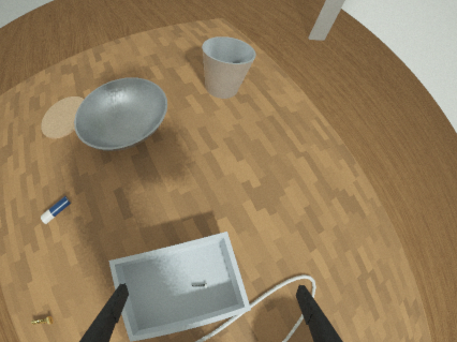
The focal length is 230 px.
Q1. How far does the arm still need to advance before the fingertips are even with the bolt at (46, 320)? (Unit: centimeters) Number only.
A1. 4.7

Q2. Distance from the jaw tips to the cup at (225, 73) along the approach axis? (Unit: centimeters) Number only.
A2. 27.1

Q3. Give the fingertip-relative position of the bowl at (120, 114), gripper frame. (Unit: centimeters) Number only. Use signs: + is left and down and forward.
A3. +15.2, -9.4, +27.5

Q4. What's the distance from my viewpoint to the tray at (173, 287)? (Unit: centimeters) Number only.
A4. 26.1

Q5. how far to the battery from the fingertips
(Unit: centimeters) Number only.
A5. 26.3

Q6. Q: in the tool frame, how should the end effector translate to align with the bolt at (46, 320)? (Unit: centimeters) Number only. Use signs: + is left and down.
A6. +21.7, +13.5

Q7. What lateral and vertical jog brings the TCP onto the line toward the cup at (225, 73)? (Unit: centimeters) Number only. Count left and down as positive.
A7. -1.9, -15.2

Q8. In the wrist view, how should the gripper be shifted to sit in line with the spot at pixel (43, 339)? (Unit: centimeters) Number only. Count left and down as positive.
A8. +23.3, +16.6

